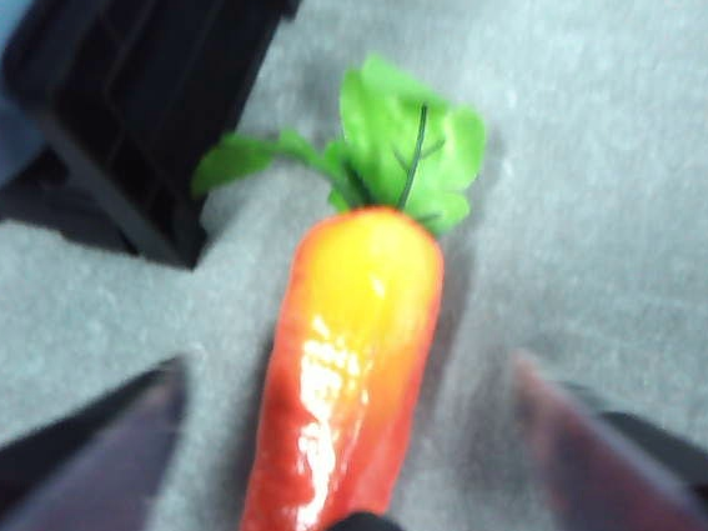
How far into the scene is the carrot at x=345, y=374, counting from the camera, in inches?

4.8 in.

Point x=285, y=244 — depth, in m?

0.175 m.

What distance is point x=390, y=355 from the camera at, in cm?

12.5 cm.

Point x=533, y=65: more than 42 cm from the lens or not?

Nope.

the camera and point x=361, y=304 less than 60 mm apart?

Nope.

